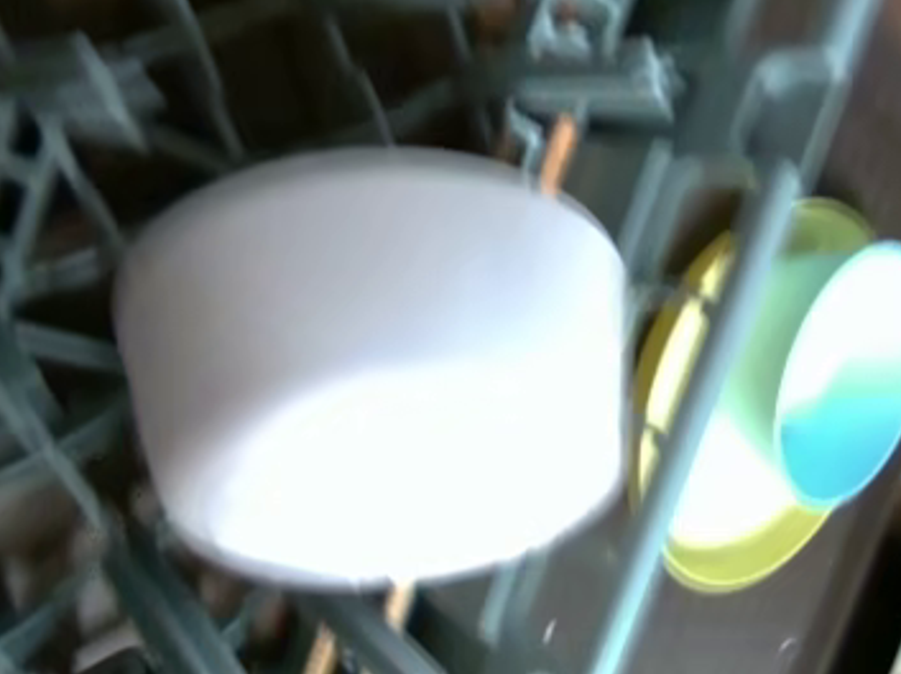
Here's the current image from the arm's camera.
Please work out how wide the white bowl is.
My estimate is 0.106m.
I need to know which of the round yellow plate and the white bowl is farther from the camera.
It would be the round yellow plate.
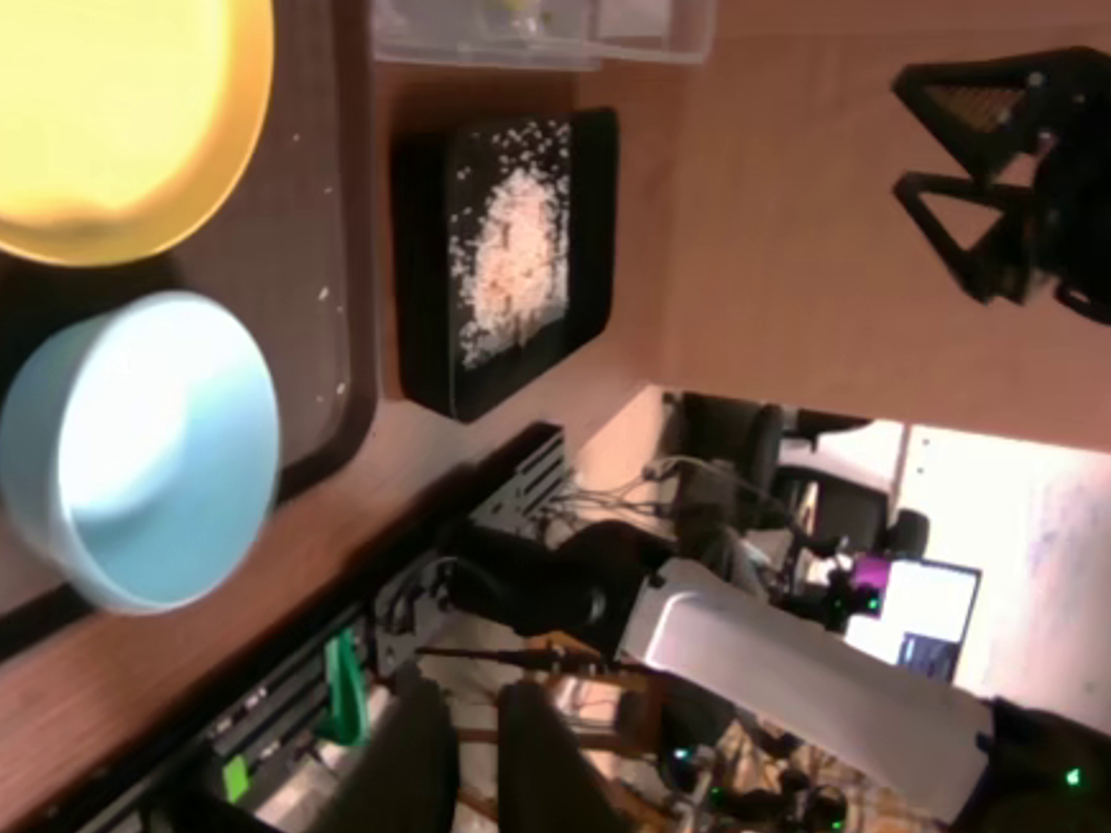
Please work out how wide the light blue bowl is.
My estimate is 0.117m.
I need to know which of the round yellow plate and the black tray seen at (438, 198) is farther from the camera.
It would be the black tray.
